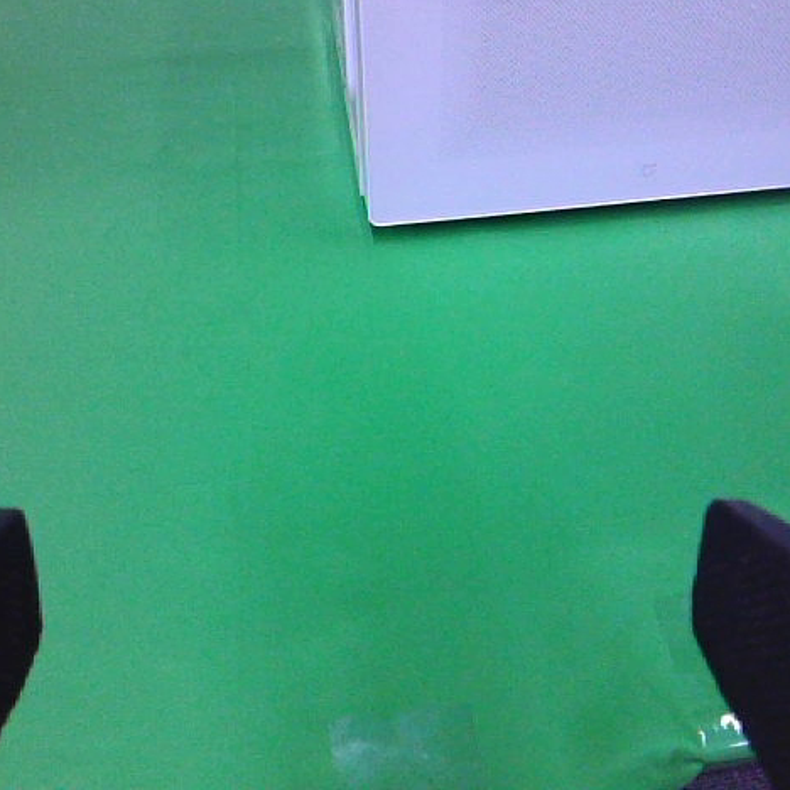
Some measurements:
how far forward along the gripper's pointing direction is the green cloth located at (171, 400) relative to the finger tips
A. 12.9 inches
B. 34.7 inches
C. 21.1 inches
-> A
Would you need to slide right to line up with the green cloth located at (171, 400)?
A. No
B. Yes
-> A
